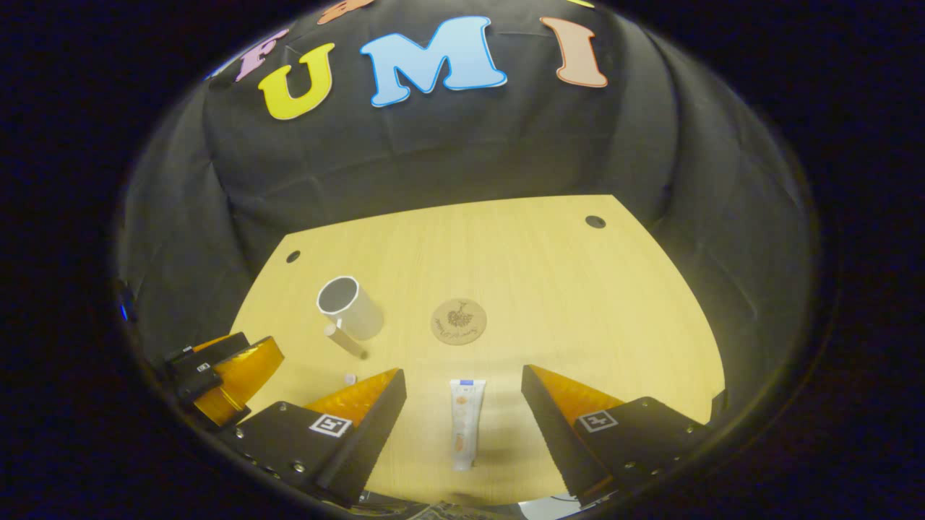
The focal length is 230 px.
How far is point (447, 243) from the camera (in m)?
0.564
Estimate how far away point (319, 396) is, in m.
0.297
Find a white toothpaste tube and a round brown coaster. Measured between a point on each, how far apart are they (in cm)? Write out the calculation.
White toothpaste tube: at (467, 388), depth ≈ 29.1 cm
Round brown coaster: at (457, 320), depth ≈ 39.1 cm
Offset in the image plane ≈ 9.5 cm
Depth offset = 39.1 − 29.1 = 10.0 cm
Straight-line distance = √(offset in the image plane² + depth offset²) = √(9.5² + 10.0²) = 13.8 cm
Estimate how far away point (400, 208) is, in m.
0.715
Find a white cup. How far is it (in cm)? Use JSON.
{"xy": [348, 308], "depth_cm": 31.6}
